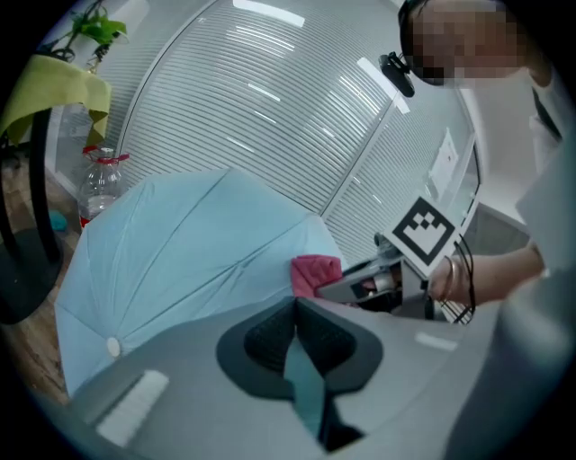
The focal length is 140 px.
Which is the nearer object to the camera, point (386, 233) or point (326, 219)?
point (386, 233)

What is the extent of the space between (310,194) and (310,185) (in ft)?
0.14

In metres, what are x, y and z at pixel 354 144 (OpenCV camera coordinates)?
(0.311, -0.416, 0.563)

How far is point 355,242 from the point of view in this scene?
80.6 centimetres

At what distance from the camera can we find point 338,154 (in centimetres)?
57.9

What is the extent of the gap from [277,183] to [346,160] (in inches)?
14.12

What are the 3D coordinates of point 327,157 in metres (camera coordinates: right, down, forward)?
(0.171, -0.333, 0.577)

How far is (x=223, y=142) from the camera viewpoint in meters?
0.48

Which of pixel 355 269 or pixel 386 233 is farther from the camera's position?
pixel 355 269

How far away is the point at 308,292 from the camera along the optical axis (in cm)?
17.8

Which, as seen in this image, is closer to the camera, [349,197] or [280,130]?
[280,130]

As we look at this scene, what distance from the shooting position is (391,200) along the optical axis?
28.60 inches

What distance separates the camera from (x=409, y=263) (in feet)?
0.34

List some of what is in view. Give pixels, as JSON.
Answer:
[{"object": "clear bottle", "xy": [100, 184]}]

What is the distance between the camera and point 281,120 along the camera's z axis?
0.48 meters

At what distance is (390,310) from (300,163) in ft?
1.96

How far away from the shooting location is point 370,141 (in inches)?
21.60

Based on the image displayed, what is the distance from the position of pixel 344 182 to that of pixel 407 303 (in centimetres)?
60.9
